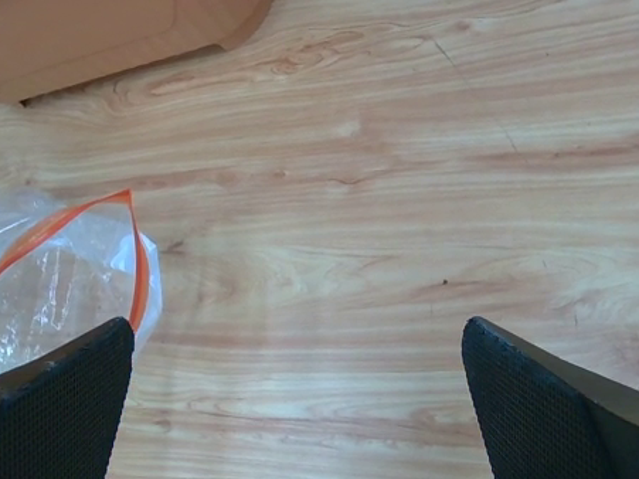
Q: What distance separates the spot at pixel <136, 359> from the camera in centimeters? Number only.
A: 45.1
Q: What distance separates the spot at pixel <417, 404> from the camera in centimeters? Number only.
A: 37.4
Q: What distance separates the spot at pixel <636, 476> from the camera in centimeters? Number only.
A: 7.3
